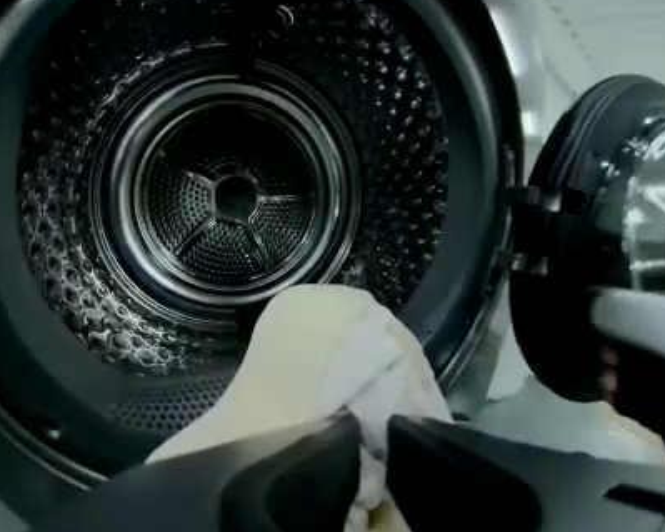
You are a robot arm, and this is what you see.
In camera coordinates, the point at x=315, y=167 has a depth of 605 mm.
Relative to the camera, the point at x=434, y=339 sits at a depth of 241 mm.
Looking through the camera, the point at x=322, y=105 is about 542 mm away.
